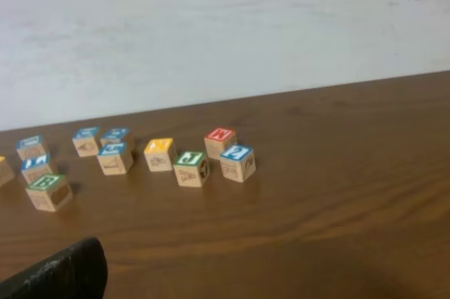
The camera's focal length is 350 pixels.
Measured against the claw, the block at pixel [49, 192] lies left.
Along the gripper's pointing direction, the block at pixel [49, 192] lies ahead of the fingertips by 9.9 inches.
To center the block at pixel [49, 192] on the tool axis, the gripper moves 9.9 inches to the left and 5.4 inches down.
